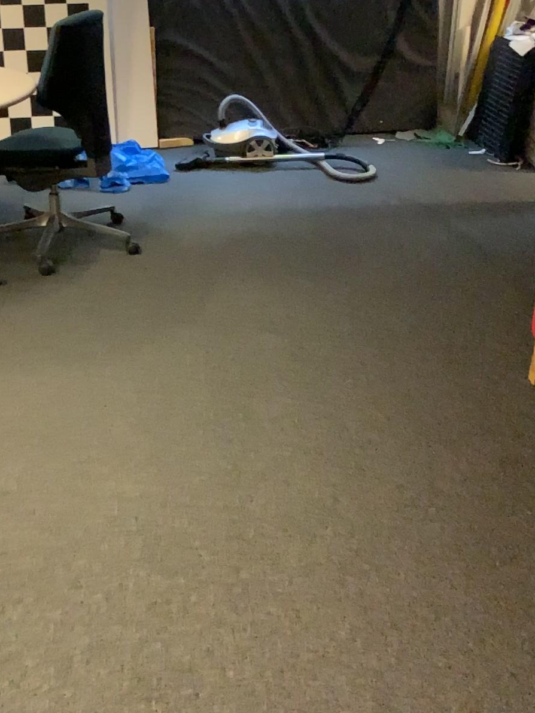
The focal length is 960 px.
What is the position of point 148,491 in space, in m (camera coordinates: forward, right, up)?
(2.47, -0.30, -0.34)

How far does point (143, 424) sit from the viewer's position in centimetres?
276

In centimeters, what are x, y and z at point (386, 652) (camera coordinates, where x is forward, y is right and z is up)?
(201, 24, -59)

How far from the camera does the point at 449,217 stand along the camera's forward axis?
4.34m

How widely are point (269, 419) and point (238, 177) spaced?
2287 mm

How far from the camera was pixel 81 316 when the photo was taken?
336 cm

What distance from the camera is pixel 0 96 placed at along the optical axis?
11.1 feet

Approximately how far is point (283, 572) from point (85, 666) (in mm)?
496

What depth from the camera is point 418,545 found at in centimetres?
231

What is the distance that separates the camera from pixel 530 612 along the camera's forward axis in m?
2.13

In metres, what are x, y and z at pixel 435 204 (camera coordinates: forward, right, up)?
(4.49, 0.79, 0.71)

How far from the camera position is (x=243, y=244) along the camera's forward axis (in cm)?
400

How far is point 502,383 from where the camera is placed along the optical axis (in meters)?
3.00

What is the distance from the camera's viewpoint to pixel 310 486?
2509 mm
